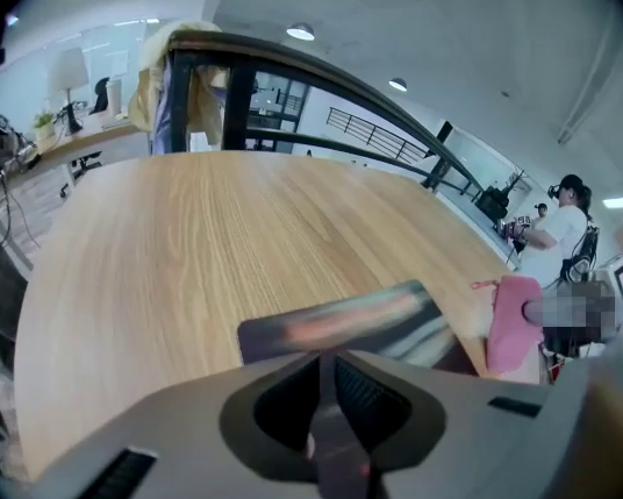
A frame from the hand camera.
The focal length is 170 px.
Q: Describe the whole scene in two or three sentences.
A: A wide-angle view looks over a light wood tabletop with a dark, blurry-patterned flat mat near the gripper and a pink pouch-like item at the right. A dark frame stands at the table's far edge, with yellowish cloth draped over its left side. Behind it is a bright indoor room with a lamp and plant on another table at the left, and people in white shirts and dark caps at the right.
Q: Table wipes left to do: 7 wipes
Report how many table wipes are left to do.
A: 7 wipes
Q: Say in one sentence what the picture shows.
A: The picture shows a gripper's view of a wooden table holding a dark patterned mat and a pink item, in a bright room with people in the background.
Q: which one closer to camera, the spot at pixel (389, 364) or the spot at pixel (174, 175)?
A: The spot at pixel (389, 364).
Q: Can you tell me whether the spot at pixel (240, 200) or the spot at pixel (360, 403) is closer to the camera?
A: The spot at pixel (360, 403).
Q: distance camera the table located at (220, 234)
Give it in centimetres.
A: 18.1 centimeters.
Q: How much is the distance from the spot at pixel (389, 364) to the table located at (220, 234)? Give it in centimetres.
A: 19.1 centimeters.
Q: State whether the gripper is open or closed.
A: I can't tell for certain.
